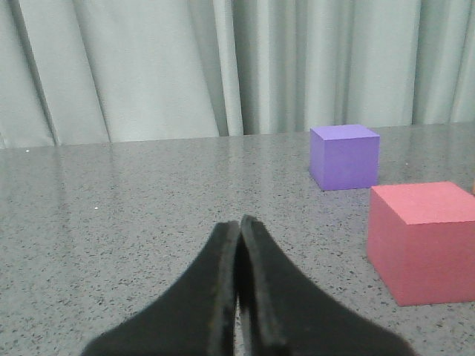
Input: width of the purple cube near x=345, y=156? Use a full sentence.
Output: Side to side, the width of the purple cube near x=345, y=156 is about 81mm.
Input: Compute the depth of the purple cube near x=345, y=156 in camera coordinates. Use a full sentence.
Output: Along the camera's viewing axis, the purple cube near x=345, y=156 is 395mm out.
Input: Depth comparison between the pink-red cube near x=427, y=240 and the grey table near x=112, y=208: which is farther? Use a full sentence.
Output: Of the pink-red cube near x=427, y=240 and the grey table, the one farther from the camera is the grey table.
